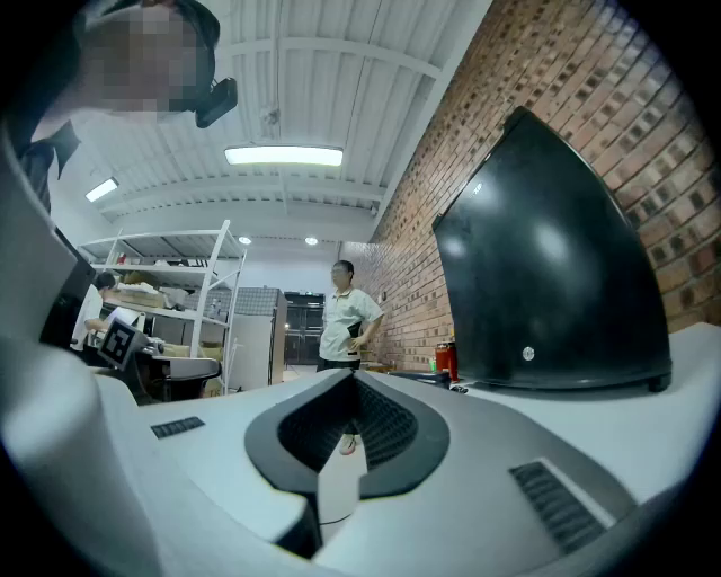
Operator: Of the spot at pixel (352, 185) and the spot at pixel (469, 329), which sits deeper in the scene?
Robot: the spot at pixel (352, 185)
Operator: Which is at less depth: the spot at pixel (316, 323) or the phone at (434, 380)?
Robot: the phone at (434, 380)
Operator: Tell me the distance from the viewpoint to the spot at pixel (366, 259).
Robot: 286 centimeters
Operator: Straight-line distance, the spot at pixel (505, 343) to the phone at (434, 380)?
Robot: 15 centimeters
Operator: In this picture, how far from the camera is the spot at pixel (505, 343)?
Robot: 25 centimeters
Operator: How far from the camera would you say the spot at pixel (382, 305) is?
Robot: 201 centimeters
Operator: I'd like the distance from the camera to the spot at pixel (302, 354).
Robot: 481 centimeters
